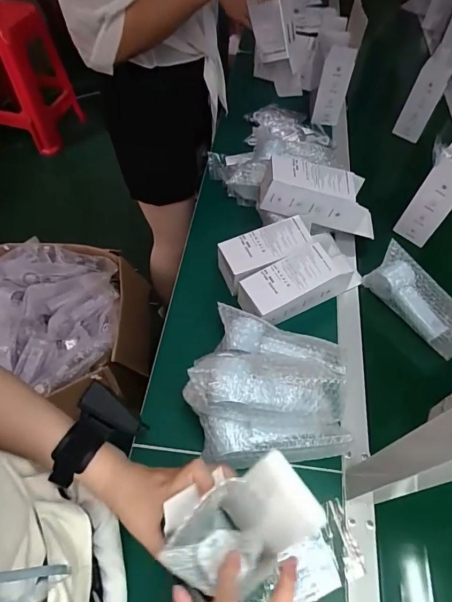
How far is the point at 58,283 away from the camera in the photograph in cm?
112.9

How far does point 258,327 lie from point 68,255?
31.46 inches

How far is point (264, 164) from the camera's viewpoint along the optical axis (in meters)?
0.784

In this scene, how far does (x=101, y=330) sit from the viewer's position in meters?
1.044

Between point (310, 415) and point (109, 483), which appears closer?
point (109, 483)

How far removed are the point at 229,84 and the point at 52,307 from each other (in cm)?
85.6

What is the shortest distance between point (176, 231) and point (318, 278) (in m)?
0.518

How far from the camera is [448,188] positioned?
66.1 cm

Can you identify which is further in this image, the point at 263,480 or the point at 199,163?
the point at 199,163

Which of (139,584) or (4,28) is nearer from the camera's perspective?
(139,584)

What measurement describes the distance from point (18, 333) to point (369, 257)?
941 mm

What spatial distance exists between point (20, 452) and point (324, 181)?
0.597m

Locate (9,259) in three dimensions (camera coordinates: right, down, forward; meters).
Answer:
(-0.620, -0.122, 1.145)

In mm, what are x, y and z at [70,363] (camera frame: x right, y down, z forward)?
(-392, 157, 1005)

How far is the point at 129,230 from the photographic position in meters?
1.969

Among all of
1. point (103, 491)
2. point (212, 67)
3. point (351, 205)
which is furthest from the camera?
point (212, 67)

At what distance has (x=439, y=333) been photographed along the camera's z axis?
0.627 m

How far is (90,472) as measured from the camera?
38.4 cm

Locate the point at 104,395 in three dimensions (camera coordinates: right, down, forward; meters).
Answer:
(-0.127, 0.100, 0.416)

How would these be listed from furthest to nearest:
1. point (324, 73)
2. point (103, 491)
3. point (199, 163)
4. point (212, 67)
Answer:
point (199, 163) → point (324, 73) → point (212, 67) → point (103, 491)

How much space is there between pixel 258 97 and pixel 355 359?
81.0cm

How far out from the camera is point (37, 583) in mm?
263

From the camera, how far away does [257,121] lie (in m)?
0.972
